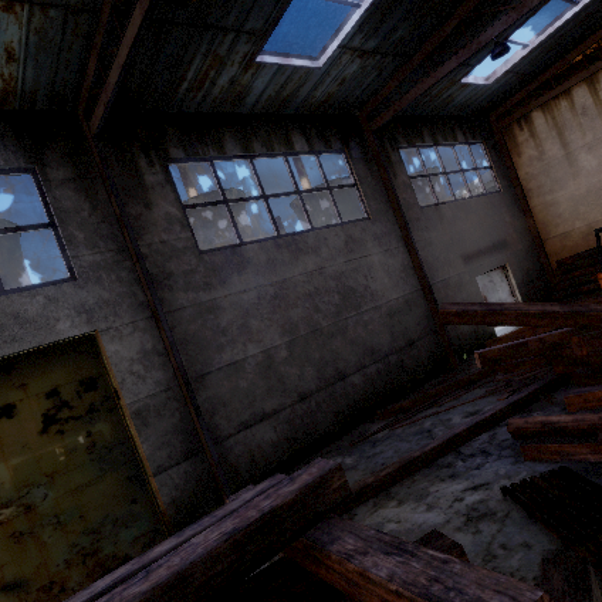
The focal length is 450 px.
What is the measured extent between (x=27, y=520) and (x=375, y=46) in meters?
11.7

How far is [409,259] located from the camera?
44.3 ft

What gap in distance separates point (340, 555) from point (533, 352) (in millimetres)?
5877

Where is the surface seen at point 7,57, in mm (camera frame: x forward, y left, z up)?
(6941, 4396, 3605)

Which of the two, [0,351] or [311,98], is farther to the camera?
[311,98]

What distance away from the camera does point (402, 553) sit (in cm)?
188

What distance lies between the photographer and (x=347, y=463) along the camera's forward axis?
837 cm

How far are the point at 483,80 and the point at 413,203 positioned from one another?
5.12 metres

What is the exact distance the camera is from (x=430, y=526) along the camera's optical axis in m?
5.22

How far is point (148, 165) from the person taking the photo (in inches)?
360

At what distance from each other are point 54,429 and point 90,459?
751mm

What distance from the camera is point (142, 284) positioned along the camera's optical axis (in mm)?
8374

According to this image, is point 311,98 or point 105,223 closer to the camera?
point 105,223

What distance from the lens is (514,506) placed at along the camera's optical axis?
504 cm

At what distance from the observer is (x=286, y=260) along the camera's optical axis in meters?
10.6

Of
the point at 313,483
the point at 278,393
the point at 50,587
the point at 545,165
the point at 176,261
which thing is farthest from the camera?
the point at 545,165

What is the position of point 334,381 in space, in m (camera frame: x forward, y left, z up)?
(10.55, -0.76, -1.92)

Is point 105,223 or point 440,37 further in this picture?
point 440,37

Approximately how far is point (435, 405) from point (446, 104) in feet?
35.7

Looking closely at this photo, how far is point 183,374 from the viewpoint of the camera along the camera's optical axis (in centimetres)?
813

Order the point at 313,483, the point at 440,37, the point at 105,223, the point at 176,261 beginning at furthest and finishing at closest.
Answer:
the point at 440,37 → the point at 176,261 → the point at 105,223 → the point at 313,483

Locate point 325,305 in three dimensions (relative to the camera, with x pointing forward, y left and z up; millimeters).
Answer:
(11013, -579, -167)

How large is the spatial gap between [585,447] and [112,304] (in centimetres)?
740
